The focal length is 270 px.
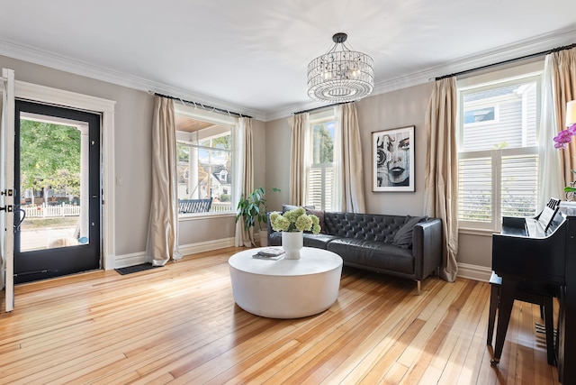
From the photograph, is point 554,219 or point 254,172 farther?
point 254,172

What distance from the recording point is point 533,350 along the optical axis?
1.96m

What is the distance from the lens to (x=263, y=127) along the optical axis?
6.05 meters

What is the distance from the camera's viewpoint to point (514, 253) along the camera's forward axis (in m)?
1.71

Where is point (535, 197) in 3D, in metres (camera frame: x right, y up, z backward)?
(2.79, -0.06, -3.07)

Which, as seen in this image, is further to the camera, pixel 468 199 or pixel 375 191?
pixel 375 191

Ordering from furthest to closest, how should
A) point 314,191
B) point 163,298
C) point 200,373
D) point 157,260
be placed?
point 314,191 → point 157,260 → point 163,298 → point 200,373

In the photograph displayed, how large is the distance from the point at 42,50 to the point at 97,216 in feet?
7.00

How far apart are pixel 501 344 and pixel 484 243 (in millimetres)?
1971

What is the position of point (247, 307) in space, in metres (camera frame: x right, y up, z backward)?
(-0.37, -1.06, -2.51)

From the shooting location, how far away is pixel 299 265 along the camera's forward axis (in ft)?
8.54

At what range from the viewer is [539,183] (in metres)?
3.02

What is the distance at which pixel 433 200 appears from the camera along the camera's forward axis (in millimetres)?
3639

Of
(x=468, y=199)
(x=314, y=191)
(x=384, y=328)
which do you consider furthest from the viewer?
(x=314, y=191)

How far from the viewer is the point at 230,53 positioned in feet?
10.8

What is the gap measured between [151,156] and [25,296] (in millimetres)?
2272

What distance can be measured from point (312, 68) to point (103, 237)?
142 inches

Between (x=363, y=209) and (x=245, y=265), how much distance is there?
2.38 metres

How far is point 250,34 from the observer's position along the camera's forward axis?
114 inches

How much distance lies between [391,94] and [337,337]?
3.51 meters

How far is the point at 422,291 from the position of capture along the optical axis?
10.2ft

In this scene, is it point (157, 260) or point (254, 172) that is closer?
point (157, 260)

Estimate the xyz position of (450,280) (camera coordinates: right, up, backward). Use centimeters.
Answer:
(205, -111, -342)
